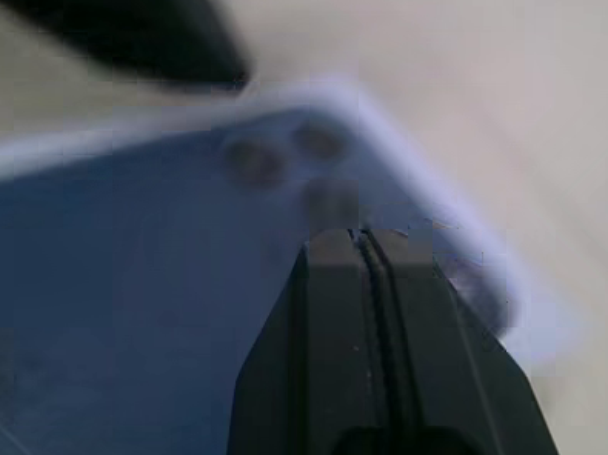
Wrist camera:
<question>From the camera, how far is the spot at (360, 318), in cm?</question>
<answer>About 7.0 cm.</answer>
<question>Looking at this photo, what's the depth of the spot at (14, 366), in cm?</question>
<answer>About 9.8 cm.</answer>
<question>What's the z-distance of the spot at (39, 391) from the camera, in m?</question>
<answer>About 0.097 m.</answer>
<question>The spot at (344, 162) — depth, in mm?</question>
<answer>About 172 mm.</answer>
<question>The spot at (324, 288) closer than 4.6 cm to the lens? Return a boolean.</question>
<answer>False</answer>
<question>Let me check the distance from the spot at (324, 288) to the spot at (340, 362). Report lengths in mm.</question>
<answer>About 11 mm.</answer>
